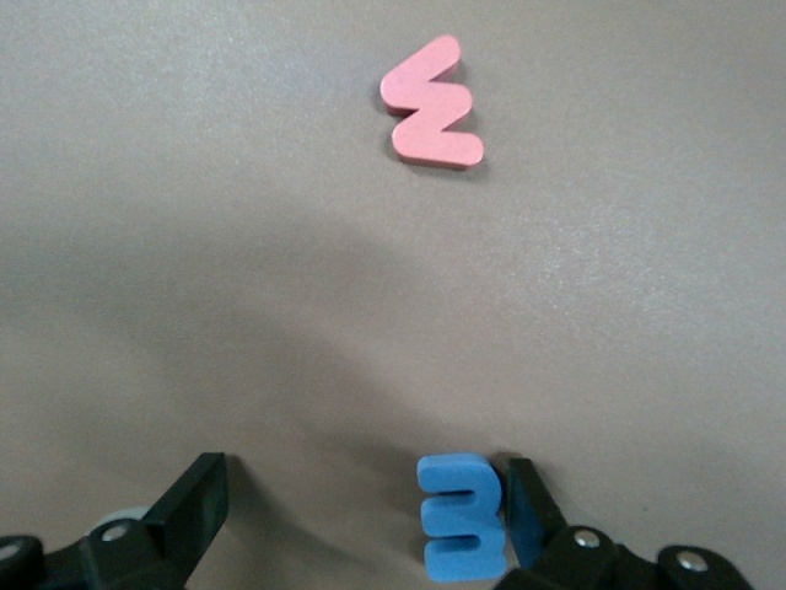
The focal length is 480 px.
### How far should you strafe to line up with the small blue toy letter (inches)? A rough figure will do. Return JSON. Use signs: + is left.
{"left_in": -1}

